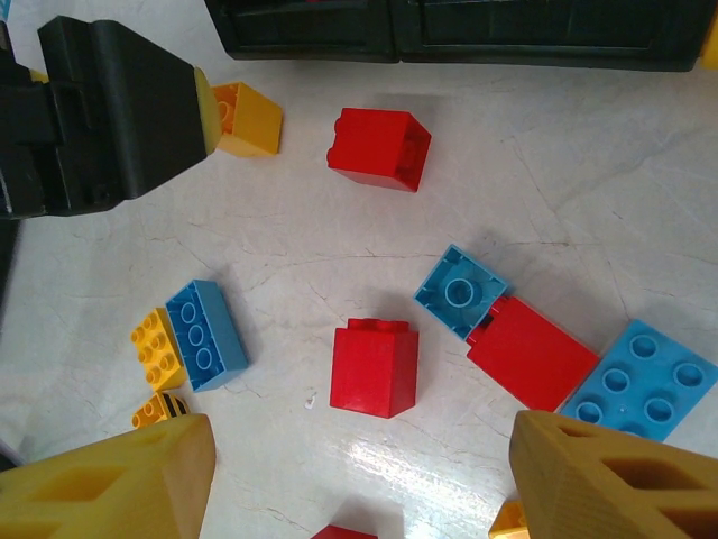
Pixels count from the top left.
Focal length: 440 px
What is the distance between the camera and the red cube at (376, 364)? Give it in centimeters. I'd estimate 20.2 cm.
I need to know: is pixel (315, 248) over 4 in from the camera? Yes
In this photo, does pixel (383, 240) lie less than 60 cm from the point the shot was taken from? Yes
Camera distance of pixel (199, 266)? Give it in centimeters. 31.0 cm, roughly.
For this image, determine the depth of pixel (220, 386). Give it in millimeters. That's 290 mm.
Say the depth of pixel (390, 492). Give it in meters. It's about 0.227 m away.
